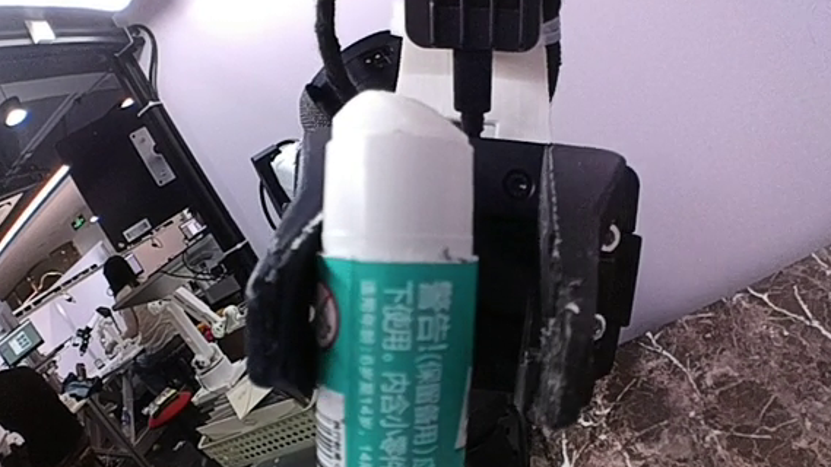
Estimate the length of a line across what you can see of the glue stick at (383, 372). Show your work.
True size ~ 2.1 cm
Edges: (320, 368), (470, 378)
Apparent size = sqrt((470 - 320)**2 + (378 - 368)**2) = 150 px
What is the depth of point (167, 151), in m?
0.67
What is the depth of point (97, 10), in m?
0.50
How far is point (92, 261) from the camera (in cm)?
387.2
